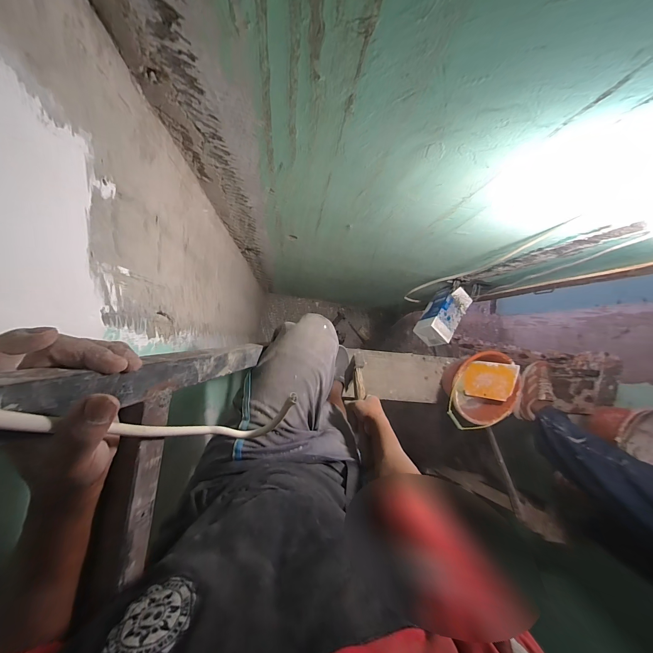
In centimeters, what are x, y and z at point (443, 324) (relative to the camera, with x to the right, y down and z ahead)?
(46.3, -0.9, 116.0)

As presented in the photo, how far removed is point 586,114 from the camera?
34.0cm

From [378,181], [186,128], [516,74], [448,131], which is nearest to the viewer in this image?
[516,74]

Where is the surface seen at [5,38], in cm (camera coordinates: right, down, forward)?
(-24.2, -21.7, 22.1)

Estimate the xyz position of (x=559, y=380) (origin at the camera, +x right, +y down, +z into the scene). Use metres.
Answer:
(1.242, 0.286, 1.559)

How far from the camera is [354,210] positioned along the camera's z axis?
66.7cm

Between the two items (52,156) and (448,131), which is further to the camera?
(448,131)

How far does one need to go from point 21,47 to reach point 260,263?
1159mm

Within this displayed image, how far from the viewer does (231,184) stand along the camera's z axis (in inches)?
24.97

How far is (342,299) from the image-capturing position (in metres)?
2.396

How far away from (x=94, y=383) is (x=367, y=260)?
94.4 cm

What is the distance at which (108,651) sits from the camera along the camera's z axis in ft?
0.594

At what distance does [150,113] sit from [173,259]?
233 millimetres

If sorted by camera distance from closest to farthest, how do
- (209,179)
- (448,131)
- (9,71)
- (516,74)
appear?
1. (9,71)
2. (516,74)
3. (448,131)
4. (209,179)

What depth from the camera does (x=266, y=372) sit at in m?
0.535

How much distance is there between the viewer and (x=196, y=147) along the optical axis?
51.4 cm

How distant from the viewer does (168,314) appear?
0.583 metres

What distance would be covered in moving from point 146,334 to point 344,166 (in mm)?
446

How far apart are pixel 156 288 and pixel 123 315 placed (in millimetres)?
99

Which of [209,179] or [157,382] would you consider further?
[209,179]

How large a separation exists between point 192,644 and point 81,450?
0.458 ft

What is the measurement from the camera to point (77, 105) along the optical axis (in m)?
0.296

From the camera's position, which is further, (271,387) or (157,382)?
(271,387)
